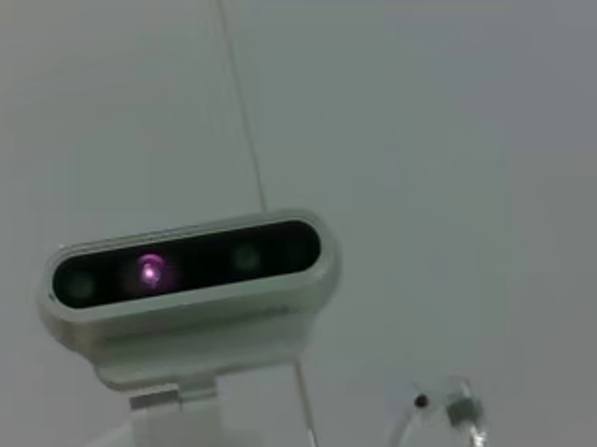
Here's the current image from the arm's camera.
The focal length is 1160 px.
Depth of the spot at x=536, y=0 from the viewer? about 31.1 inches
What's the camera depth reading for the spot at x=97, y=180? about 29.6 inches
The spot at x=93, y=130 is how far from the camera? about 29.6 inches
how far is it the spot at x=528, y=87 to the spot at x=536, y=0 about 2.3 inches
Estimate depth: the spot at x=230, y=45. about 30.0 inches
